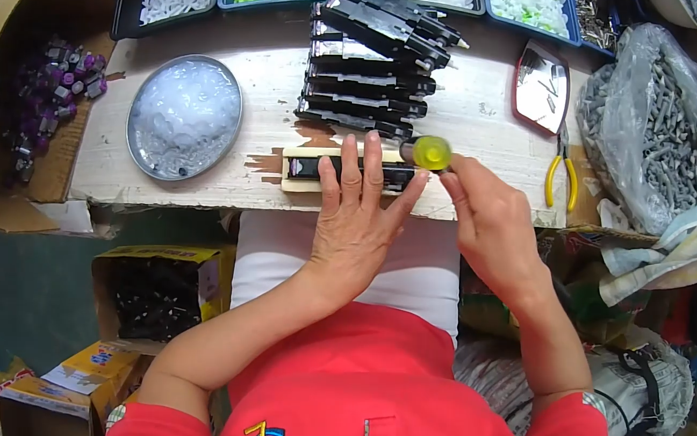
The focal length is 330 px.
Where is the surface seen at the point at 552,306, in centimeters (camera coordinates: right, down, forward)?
(17.0, 7.1, 23.0)

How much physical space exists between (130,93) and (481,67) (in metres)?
0.434

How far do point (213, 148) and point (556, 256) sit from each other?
0.635m

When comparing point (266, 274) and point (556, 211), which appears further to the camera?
point (266, 274)

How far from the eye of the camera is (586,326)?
1.856 ft

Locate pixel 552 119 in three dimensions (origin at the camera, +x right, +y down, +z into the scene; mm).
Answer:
(261, -128, 352)

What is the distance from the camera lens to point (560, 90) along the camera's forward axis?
1.157 ft

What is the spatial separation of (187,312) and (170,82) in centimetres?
52.2

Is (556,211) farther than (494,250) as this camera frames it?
Yes

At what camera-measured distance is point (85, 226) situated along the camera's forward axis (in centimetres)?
32.5

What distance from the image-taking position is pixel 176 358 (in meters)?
0.268

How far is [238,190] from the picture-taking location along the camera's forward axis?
1.105ft

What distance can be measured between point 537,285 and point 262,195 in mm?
272

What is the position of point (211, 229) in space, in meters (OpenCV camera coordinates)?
(-0.455, 0.037, 1.038)

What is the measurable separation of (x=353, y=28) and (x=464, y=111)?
161mm

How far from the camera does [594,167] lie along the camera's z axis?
348mm

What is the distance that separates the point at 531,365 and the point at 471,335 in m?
0.750

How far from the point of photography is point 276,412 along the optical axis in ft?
0.691

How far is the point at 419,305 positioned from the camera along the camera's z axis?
44.9cm

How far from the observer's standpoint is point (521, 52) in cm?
34.6

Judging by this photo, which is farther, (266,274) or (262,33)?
(266,274)
